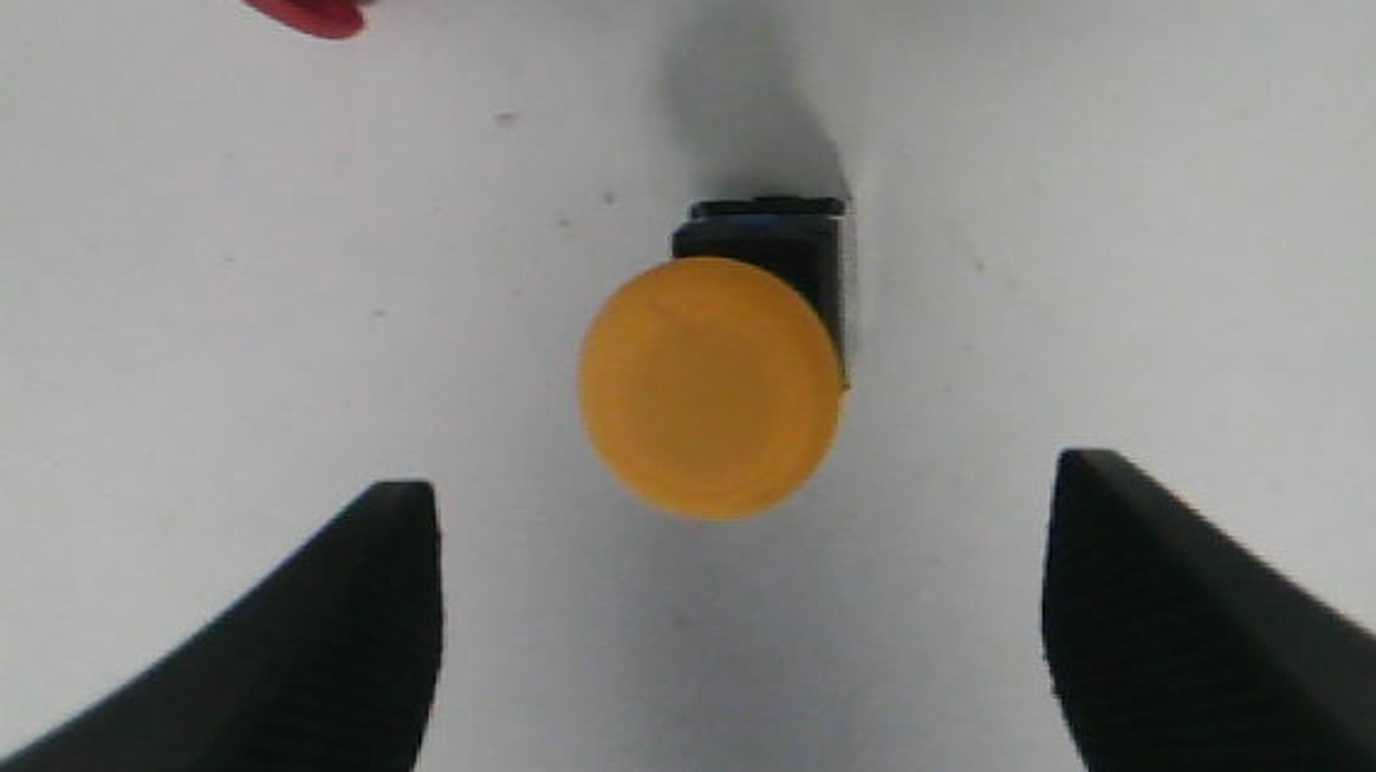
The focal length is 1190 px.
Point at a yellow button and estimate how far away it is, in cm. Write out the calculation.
Pixel: (712, 383)
Endpoints: (580, 388), (841, 388)
Size in the image = 841 - 580 = 261 px
Real size ~ 3.7 cm
Distance from the camera = focal length * real size / size in the image = 1190 * 3.7 / 261 = 16.9 cm
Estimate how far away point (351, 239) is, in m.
0.26
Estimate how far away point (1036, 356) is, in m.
0.23
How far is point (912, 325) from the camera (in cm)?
23.8
